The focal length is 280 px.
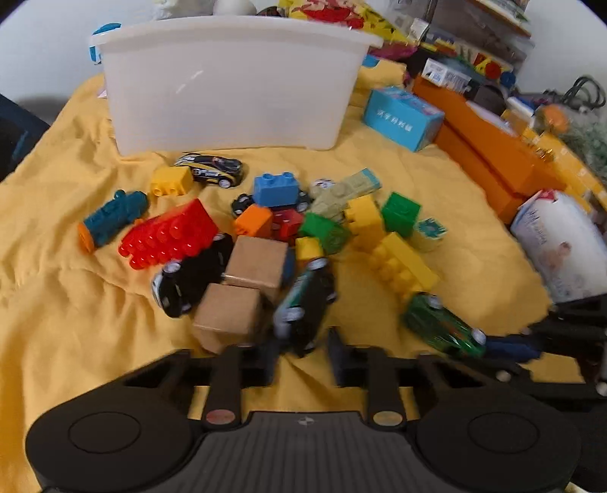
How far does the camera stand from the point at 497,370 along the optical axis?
122 mm

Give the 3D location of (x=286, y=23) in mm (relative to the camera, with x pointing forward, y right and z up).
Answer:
(162, -12, 193)

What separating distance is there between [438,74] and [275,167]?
35.7cm

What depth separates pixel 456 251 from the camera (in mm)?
237

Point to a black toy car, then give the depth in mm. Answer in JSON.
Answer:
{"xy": [304, 303], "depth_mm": 142}

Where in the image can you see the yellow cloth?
[57, 266]

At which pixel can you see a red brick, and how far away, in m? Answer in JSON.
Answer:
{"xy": [167, 235], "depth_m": 0.139}

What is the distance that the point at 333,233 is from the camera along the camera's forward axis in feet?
0.628

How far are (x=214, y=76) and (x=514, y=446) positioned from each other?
0.284 m

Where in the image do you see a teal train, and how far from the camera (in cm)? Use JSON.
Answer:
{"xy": [112, 218], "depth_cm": 17.4}

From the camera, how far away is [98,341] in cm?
12.9

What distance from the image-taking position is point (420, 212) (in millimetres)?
259

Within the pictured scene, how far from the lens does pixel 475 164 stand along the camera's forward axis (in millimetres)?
333

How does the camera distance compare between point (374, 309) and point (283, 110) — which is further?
point (283, 110)

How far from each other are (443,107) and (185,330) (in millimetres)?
483

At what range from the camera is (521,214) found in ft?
0.957

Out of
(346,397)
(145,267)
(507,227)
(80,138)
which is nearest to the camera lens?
(346,397)

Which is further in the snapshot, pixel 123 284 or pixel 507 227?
pixel 507 227

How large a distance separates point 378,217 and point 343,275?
0.161 ft

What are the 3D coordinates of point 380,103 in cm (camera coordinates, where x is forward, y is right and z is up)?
(35.3, 11.3, 23.8)

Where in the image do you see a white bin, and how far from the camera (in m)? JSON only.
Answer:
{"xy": [231, 83], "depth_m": 0.207}

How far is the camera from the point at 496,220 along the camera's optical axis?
0.282 meters
